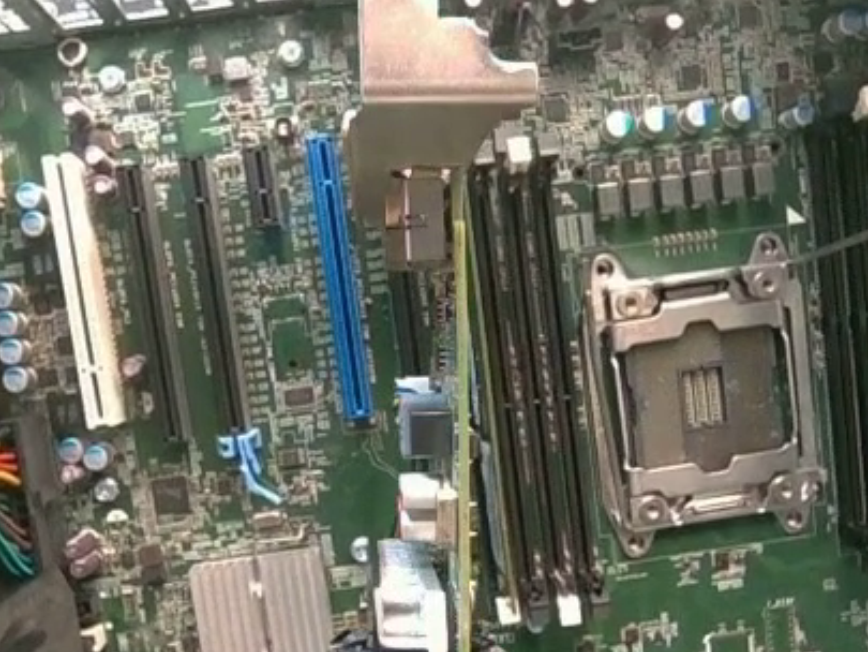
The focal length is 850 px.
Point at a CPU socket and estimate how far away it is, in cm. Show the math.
Pixel: (699, 354)
Edges: (688, 273), (717, 520)
Size in the image = sqrt((717 - 688)^2 + (520 - 273)^2) = 249 px
True size: about 8.4 cm
Depth = focal length * true size / size in the image = 850 * 8.4 / 249 = 28.7 cm
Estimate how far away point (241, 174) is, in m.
0.275
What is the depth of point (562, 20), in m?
0.270
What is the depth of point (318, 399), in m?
0.283
